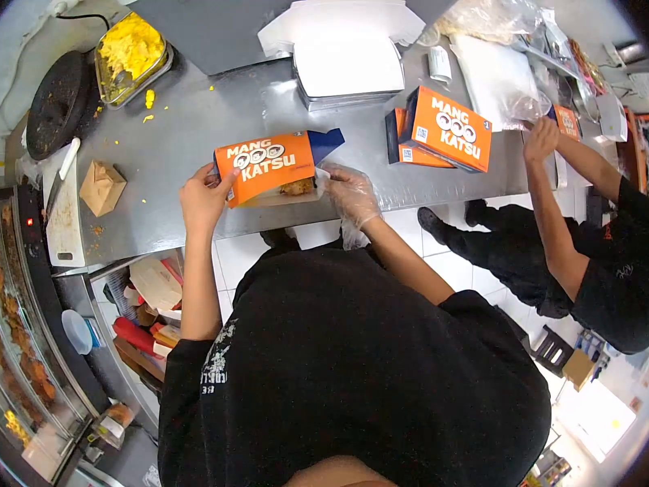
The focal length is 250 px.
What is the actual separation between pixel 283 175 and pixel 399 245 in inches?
8.49

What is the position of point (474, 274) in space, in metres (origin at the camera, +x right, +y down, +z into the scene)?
(1.052, 0.213, 1.512)

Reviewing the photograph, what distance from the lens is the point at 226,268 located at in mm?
1420

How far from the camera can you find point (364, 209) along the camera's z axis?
1.354ft

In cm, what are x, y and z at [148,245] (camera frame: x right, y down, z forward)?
(-40.6, 0.6, 47.5)

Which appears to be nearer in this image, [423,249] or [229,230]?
[229,230]

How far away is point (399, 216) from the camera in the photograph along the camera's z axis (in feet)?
4.754

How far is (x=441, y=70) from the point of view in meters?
0.428

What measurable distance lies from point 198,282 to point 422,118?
1.467 ft

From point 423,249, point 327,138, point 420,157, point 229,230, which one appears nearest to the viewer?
point 327,138

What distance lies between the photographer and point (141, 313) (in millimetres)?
1066

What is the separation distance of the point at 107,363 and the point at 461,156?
1.119 metres

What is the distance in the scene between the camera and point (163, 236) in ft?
1.599

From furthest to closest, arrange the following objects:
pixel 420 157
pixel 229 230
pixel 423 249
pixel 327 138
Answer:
pixel 423 249 → pixel 229 230 → pixel 420 157 → pixel 327 138

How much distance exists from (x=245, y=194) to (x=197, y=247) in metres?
0.114

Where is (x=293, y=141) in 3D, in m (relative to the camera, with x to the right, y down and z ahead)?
(-0.049, -0.166, 0.381)

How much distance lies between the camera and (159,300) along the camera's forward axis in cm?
93.7

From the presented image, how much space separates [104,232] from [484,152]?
2.896 feet

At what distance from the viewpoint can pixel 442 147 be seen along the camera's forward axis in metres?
0.373

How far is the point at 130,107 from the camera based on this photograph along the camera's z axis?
1.313 feet

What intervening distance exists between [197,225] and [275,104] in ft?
0.989
